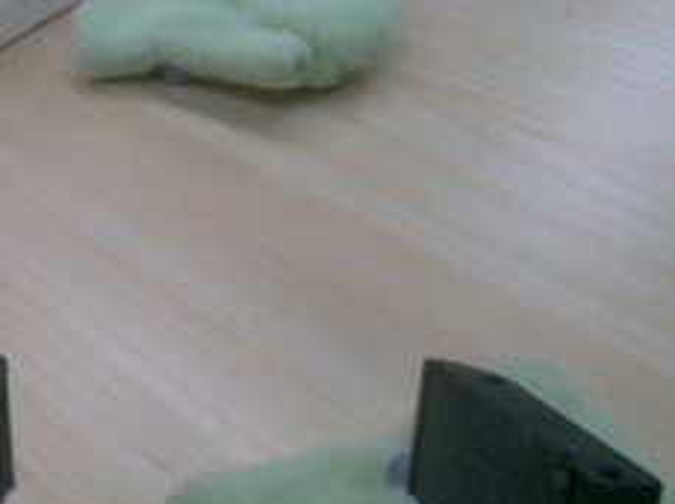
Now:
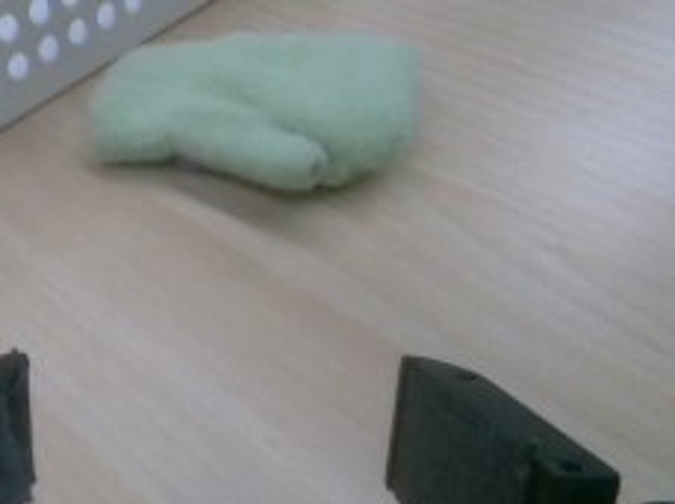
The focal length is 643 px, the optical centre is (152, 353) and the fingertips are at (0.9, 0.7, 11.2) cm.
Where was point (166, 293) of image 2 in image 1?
[155, 193]
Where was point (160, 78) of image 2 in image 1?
out of view
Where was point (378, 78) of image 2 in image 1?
out of view
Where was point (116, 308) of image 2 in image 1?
[105, 209]
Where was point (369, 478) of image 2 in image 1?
[361, 349]
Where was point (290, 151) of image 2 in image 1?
[275, 47]
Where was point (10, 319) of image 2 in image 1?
out of view
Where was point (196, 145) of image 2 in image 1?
[181, 50]
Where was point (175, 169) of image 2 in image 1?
[162, 82]
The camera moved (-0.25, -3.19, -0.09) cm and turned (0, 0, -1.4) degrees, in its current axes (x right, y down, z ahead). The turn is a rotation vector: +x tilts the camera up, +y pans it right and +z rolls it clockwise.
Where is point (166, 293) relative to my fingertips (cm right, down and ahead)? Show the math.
Same point in image 1: (155, 193)
Lens distortion: small
Corrected for the turn = (155, 193) rotated by (0, 0, 1.4) degrees = (159, 193)
Disparity in y = 193 − 293 = -100 px
Pixels from centre = 193 − 353 = -160 px
Depth = (focal length × move down − pixels from centre × move ahead) / disparity = (643 × (-3.19) − (-160) × (-0.09)) / (-100) = (-2051.17 − 14.4) / (-100) = -2065.57 / (-100) = 20.7 cm
Right of the camera = (x − centre x) × depth / focal length = (166 − 152) × 20.7 / 643 = 0.5 cm
Down from the camera = (y − centre y) × depth / focal length = (293 − 353) × 20.7 / 643 = -1.9 cm
From the fingertips = (right, down, depth) − fingertips = (0.5, -1.9, 20.7) − (0.9, 0.7, 11.2) = (-0.4, -2.6, 9.5) cm
Between the fingers? no
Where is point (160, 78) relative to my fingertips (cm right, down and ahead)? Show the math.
Same point in image 1: out of view, so can't triangulate
Depth ≈ 24.1 cm
Right of the camera = (x − centre x) × depth / focal length = (160 − 152) × 24.1 / 643 = 0.3 cm
Down from the camera = (y − centre y) × depth / focal length = (78 − 353) × 24.1 / 643 = -10.3 cm
From the fingertips = (right, down, depth) − fingertips = (0.3, -10.3, 24.1) − (0.9, 0.7, 11.2) = (-0.6, -11.0, 12.9) cm
Between the fingers? no
